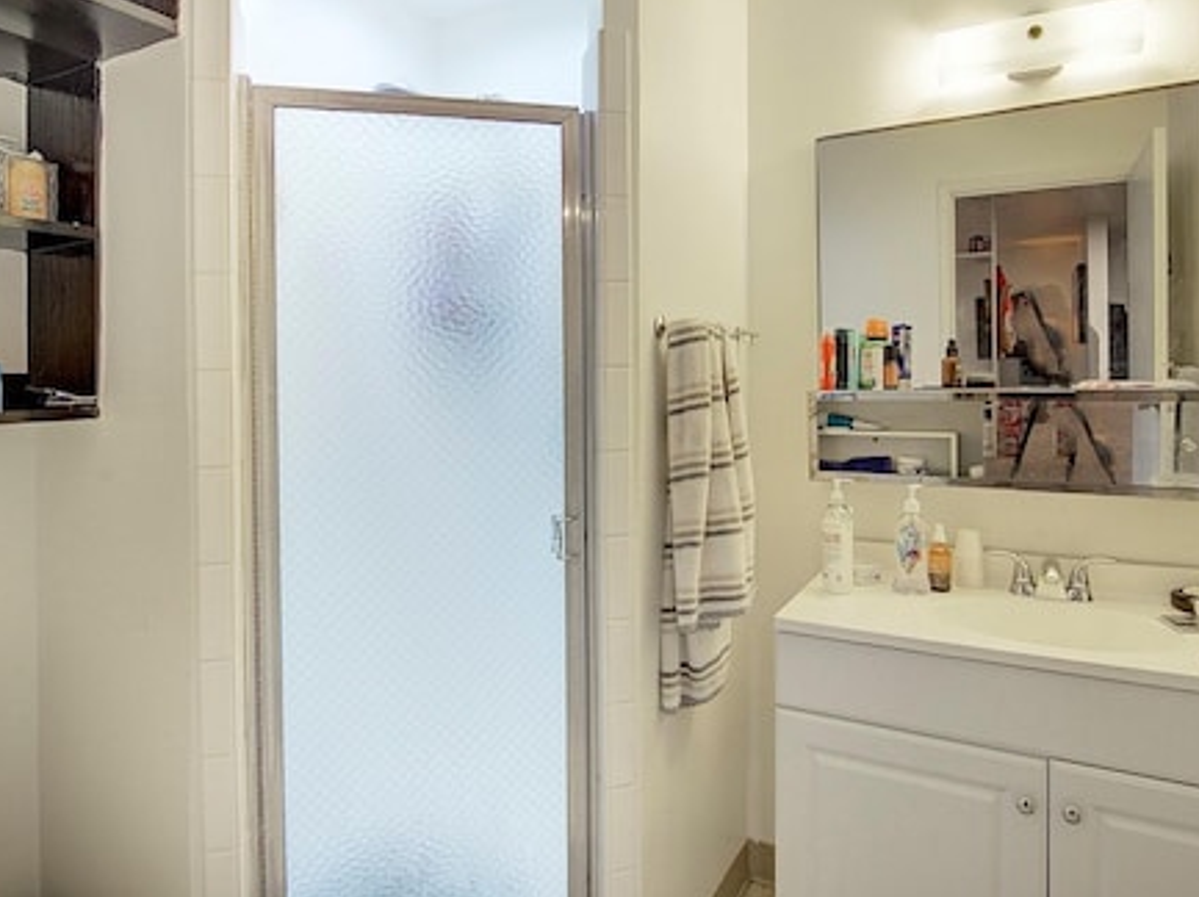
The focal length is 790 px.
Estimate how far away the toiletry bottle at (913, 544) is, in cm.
177.1
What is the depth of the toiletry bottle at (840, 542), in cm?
175.0
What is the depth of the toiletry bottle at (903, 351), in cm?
190.9
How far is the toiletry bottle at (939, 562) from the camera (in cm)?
177.4
